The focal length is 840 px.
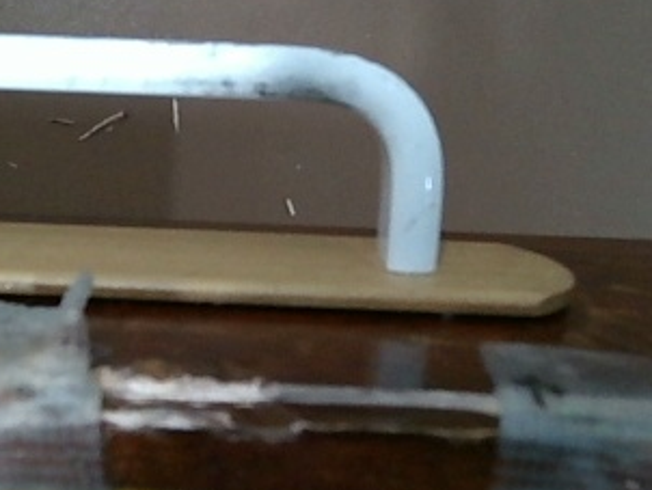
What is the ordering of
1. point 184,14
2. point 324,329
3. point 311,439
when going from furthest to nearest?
point 184,14, point 324,329, point 311,439

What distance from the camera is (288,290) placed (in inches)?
4.40

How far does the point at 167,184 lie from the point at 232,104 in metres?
0.033

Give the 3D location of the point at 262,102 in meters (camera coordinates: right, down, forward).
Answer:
(-0.020, -0.045, 0.262)

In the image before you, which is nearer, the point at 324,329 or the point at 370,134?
the point at 324,329

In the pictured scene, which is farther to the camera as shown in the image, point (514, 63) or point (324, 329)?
point (514, 63)

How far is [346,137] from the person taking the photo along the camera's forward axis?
0.267 metres

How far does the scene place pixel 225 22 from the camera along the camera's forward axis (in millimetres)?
254

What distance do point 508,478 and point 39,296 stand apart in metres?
0.062

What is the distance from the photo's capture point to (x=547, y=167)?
274 millimetres

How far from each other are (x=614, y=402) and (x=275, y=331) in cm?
4.0

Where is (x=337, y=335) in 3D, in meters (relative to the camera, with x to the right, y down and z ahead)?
(0.001, 0.011, 0.105)

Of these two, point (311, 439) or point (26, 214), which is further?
point (26, 214)

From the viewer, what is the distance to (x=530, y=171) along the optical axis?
27.3cm

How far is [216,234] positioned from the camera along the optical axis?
13.5 centimetres

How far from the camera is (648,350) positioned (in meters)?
0.107

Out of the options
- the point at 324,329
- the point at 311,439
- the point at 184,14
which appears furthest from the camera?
the point at 184,14

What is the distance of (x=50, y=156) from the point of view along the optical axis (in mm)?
263

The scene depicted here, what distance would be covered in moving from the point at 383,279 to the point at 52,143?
17.7 centimetres

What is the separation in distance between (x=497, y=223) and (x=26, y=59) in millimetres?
196

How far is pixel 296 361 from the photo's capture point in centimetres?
9.7

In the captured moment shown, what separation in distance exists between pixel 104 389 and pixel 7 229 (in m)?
0.050

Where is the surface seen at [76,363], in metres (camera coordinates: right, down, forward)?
(-0.027, 0.013, 0.090)
